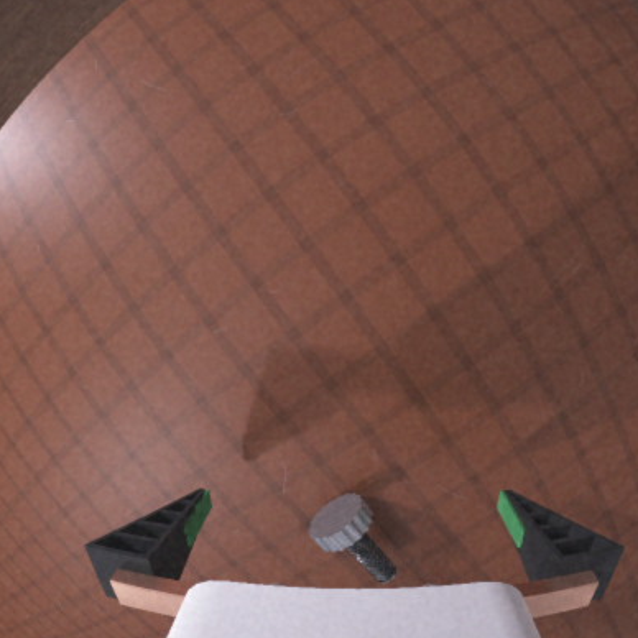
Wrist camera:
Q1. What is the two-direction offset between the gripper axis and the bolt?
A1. Needs 0.2 centimeters left and 0.7 centimeters down to point at the bolt.

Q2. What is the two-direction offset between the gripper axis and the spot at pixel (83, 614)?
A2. Needs 16.8 centimeters left and 11.7 centimeters down to point at the spot at pixel (83, 614).

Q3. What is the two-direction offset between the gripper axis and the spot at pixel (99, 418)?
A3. Needs 10.6 centimeters left and 2.1 centimeters up to point at the spot at pixel (99, 418).

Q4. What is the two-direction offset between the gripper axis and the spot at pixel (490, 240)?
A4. Needs 4.7 centimeters right and 8.8 centimeters up to point at the spot at pixel (490, 240).

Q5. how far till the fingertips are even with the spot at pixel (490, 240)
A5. About 2.1 centimeters, forward only.

